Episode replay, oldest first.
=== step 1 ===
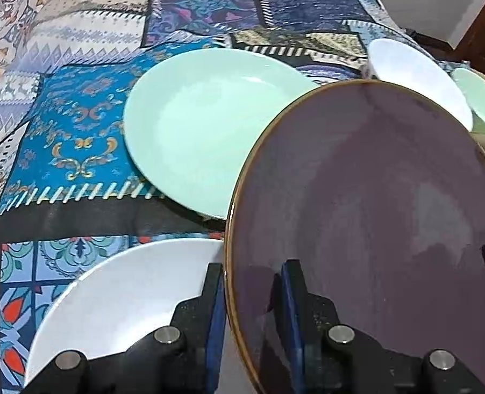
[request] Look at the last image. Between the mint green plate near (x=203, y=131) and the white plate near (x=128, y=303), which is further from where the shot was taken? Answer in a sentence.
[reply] The mint green plate is farther.
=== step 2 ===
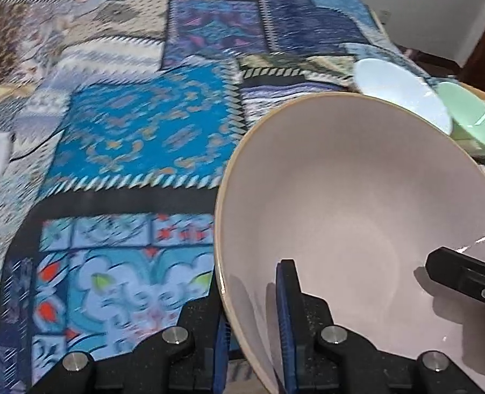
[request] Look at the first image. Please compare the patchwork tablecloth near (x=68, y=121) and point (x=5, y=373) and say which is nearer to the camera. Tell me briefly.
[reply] Looks like point (x=5, y=373).
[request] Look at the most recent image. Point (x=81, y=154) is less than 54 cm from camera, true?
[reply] Yes.
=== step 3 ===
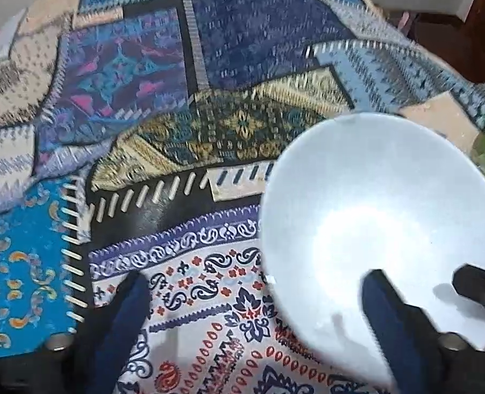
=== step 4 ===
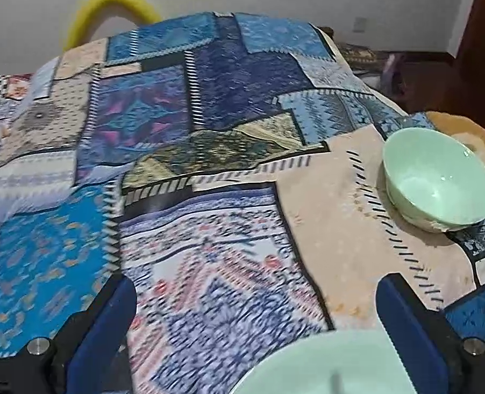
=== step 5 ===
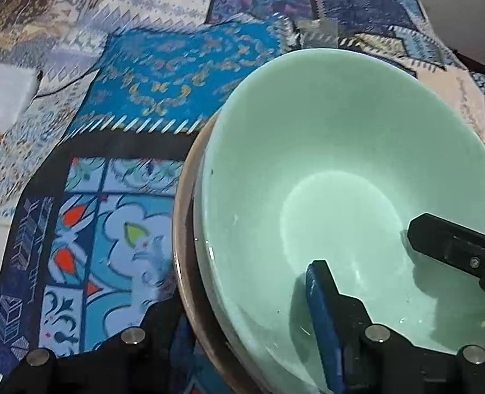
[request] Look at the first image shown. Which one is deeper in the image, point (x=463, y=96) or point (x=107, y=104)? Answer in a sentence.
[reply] The more distant is point (x=463, y=96).
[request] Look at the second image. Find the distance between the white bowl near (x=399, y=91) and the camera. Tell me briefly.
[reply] 40.4 cm.
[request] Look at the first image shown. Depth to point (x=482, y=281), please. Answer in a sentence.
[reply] It's roughly 15.2 cm from the lens.
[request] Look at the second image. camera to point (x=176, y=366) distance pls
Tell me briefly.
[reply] About 7.3 cm.
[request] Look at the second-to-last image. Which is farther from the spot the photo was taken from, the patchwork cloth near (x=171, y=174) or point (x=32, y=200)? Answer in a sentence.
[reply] Point (x=32, y=200) sits farther back.
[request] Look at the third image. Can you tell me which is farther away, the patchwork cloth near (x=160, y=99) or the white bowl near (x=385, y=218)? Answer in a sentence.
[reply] The patchwork cloth sits farther back.
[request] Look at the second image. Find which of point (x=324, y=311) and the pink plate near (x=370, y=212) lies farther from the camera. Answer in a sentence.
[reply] The more distant is the pink plate near (x=370, y=212).
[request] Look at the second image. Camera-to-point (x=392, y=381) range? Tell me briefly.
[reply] Looks like 6.5 cm.
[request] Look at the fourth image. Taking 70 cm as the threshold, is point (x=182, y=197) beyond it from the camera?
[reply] No.
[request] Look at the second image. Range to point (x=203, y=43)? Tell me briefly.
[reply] About 53.8 cm from the camera.
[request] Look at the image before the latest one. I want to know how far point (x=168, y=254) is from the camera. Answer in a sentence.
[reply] Point (x=168, y=254) sits about 29.9 cm away.
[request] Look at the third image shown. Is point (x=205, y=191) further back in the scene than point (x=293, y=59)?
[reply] No.
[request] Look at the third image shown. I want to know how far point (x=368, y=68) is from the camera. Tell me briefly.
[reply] Approximately 34.0 cm.
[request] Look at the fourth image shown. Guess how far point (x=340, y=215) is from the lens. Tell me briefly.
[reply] Roughly 33.0 cm from the viewpoint.
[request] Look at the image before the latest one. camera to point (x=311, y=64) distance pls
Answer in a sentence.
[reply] It's roughly 58.7 cm from the lens.
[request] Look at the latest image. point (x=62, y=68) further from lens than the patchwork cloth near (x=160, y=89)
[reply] Yes.
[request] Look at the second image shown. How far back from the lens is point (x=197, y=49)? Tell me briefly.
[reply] Somewhere near 52.4 cm.
